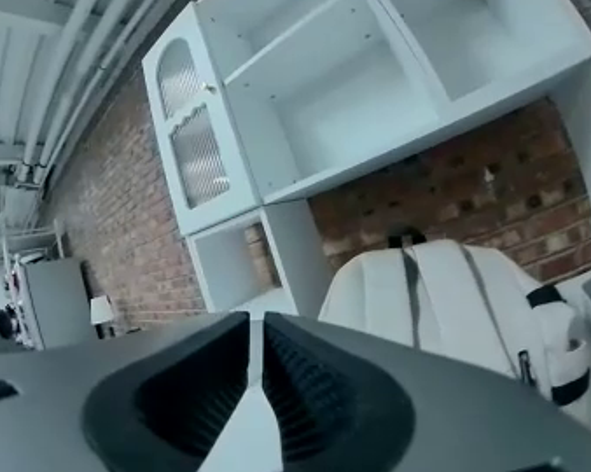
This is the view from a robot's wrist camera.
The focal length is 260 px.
Q1. Which of these two is further from the camera: the point at <144, 44>, the point at <217, 235>?
A1. the point at <144, 44>

Q2. Depth of the point at <472, 34> from the viewer in mm?
A2. 471 millimeters

Q3. Camera-to-point at <198, 149> range in mm?
A3. 638 millimeters

Q4. Tell me: the point at <46, 135> or the point at <159, 235>, which is nearer the camera?
A4. the point at <159, 235>

Q5. In the actual world, the point at <217, 18> is how far from the point at <198, 149> in mm?
A5. 458 millimeters

Q6. What's the depth of the point at <217, 18> in this frame in mm?
A6. 633 millimeters

Q7. What distance is there between the point at <159, 235> and the point at <144, 44> in mm?
A7. 1187 millimeters

